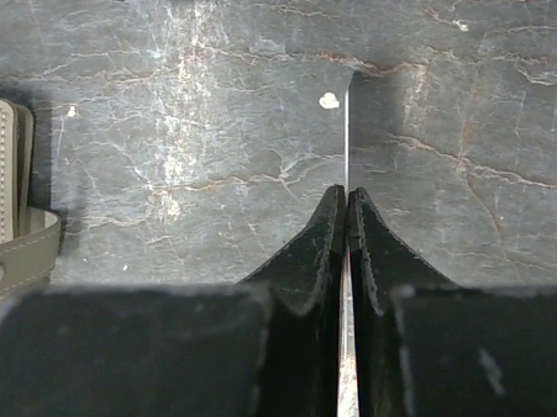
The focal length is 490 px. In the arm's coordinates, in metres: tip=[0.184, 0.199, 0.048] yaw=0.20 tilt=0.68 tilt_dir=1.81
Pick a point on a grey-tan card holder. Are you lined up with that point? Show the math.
Grey-tan card holder: at (10, 239)
Where the gripper would land, going straight down: (348, 166)
Error right in the image ~ -0.128 m
Error up in the image ~ -0.025 m
Image right, in the arm's axes = (cos(yaw), sin(yaw)) = (cos(0.20), sin(0.20)) = (0.980, 0.199)
Image up, in the arm's axes = (-sin(yaw), cos(yaw)) = (-0.199, 0.980)
Move = error right * image right + error up * image up = -0.128 * (0.980, 0.199) + (-0.025) * (-0.199, 0.980) = (-0.120, -0.050) m
Goal = tip + move = (0.184, 0.199) + (-0.120, -0.050) = (0.064, 0.149) m
Length of the move = sqrt((-0.120)**2 + (-0.050)**2) = 0.130 m
Lined up (within 0.02 m)? 0.130 >= 0.02, so no
